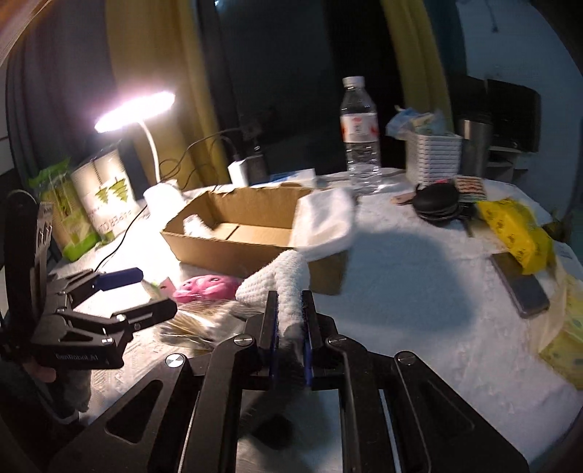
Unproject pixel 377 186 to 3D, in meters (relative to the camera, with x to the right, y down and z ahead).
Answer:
(0.173, -0.101, 0.405)

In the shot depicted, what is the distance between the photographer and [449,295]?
19.1cm

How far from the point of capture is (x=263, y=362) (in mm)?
73

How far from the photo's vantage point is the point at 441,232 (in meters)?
0.273

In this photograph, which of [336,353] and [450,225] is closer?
[336,353]

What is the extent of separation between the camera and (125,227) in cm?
45.9

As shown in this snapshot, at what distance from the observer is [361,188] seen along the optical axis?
0.410m

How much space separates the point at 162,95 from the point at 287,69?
0.629m

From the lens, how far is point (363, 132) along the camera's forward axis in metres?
0.338

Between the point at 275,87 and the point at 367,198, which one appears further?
the point at 275,87

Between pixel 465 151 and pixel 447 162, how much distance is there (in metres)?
0.071

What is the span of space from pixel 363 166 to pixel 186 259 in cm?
34.0

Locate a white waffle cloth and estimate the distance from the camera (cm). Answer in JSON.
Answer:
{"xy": [280, 278], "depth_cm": 13.1}

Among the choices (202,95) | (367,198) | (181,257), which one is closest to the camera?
(181,257)

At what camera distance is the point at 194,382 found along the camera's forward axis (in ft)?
0.205

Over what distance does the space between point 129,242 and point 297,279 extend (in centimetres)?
46.8

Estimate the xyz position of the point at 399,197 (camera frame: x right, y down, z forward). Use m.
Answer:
(0.199, -0.073, 0.365)

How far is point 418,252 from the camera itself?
0.255 metres
